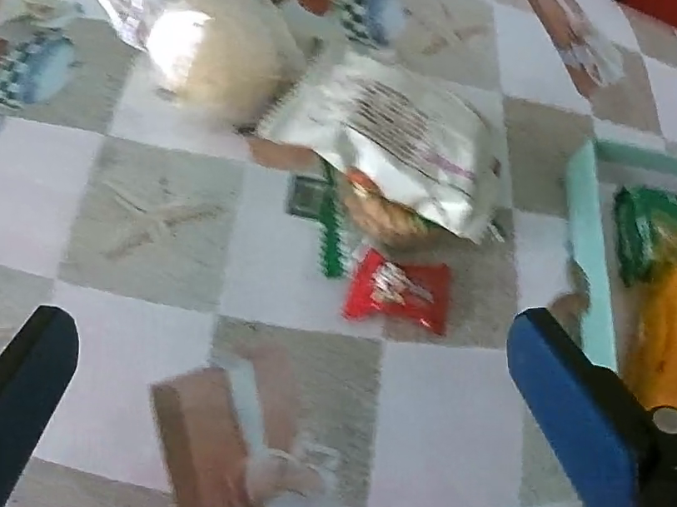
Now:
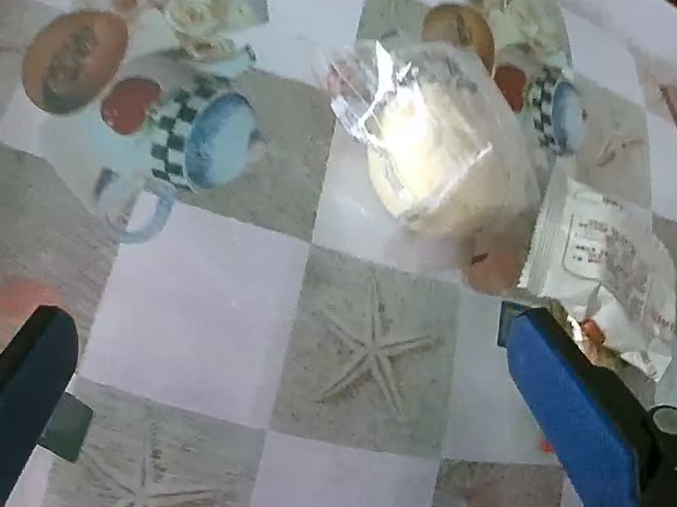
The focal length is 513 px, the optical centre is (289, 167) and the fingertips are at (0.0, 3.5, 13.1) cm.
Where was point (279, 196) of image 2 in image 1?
[85, 104]
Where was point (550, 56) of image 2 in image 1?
out of view
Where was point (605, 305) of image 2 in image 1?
[364, 149]
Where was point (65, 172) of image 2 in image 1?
out of view
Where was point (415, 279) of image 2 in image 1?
[198, 157]
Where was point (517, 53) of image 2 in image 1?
out of view
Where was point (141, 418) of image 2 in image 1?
out of view
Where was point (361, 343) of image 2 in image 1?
[142, 209]
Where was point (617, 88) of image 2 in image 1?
out of view
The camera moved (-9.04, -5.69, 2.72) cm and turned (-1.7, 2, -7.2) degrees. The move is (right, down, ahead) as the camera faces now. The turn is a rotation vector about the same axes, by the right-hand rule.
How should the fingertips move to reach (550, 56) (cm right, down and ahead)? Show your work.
Match in image 1: out of view, so can't triangulate
Depth ~ 24.8 cm
Right of the camera ~ 14.2 cm
Down from the camera ~ -6.0 cm
Offset = (right, down, depth) - fingertips = (14.2, -6.0, 24.8) - (0.0, 3.5, 13.1) = (14.2, -9.5, 11.7) cm
Is that point where the fingertips would close? no
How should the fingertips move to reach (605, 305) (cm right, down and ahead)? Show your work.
Match in image 1: (364, 149)
Lens distortion: too large to triangulate
Depth ~ 14.7 cm
Right of the camera ~ 10.9 cm
Down from the camera ~ 4.7 cm
Offset = (right, down, depth) - fingertips = (10.9, 4.7, 14.7) - (0.0, 3.5, 13.1) = (10.9, 1.2, 1.6) cm
Is that point where the fingertips would close? no
